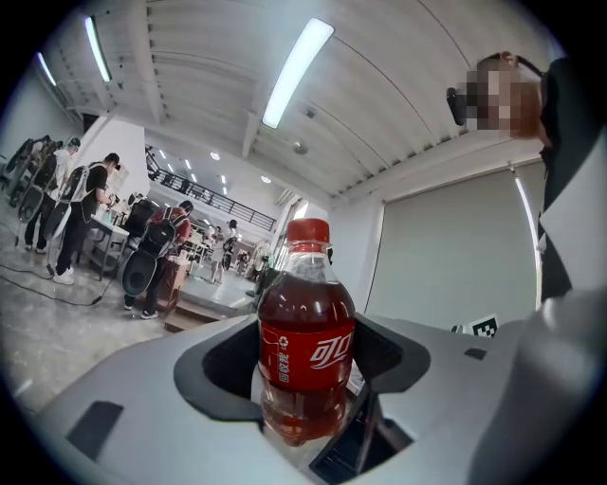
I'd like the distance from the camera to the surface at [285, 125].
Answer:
Around 5.2 ft.
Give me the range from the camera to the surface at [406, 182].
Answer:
Around 5.1 ft.
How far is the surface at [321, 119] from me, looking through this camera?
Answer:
Around 4.5 ft.
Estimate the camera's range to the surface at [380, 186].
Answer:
Around 6.1 ft.
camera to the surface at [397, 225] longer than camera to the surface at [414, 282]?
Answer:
Yes.
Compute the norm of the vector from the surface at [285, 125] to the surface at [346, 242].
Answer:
Around 6.2 ft.
